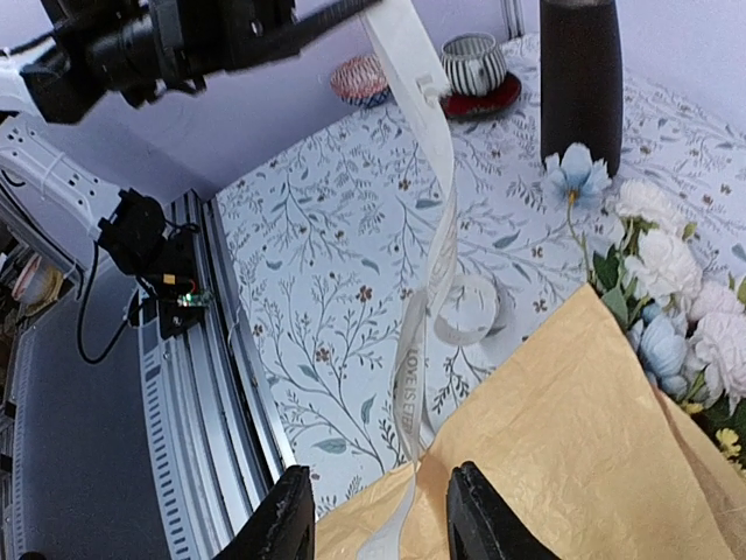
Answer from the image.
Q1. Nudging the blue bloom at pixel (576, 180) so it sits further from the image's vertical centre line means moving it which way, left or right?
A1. Right

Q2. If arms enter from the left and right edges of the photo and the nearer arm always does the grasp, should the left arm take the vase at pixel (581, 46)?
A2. No

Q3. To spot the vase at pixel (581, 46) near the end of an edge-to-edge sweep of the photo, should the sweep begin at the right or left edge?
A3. Left

